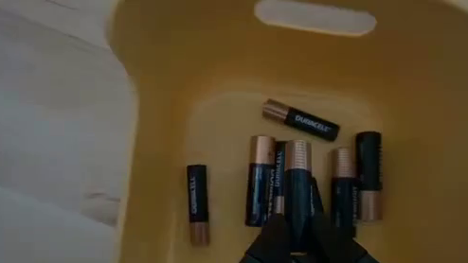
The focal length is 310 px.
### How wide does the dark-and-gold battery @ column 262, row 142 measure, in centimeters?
1.3

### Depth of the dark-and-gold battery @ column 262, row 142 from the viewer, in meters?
0.167

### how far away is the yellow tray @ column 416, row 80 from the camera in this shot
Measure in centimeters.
14.4

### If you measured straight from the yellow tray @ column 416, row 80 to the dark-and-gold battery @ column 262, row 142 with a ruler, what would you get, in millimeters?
80

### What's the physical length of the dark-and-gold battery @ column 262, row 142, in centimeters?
4.9

